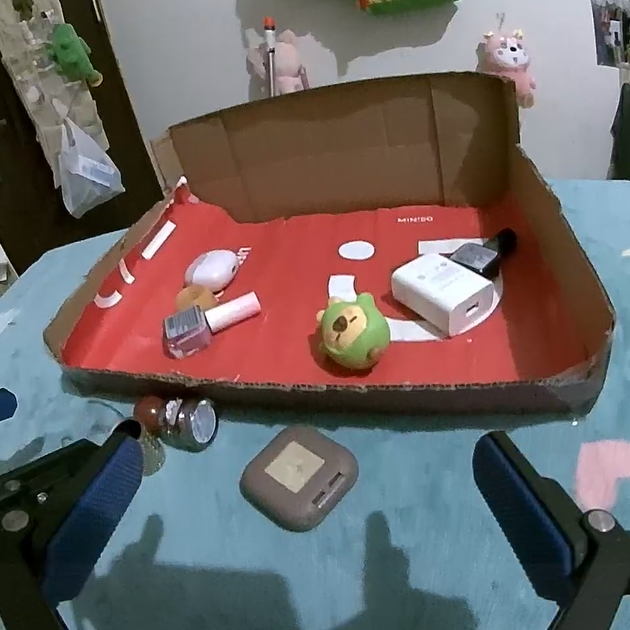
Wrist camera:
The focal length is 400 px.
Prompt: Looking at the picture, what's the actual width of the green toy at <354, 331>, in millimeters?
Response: Close to 41 mm.

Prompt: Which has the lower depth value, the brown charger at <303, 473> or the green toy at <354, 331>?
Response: The brown charger.

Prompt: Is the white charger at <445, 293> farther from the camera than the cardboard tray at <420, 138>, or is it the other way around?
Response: I think the cardboard tray.

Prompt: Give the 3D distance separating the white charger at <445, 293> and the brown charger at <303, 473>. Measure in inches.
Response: Estimated: 5.6 in.

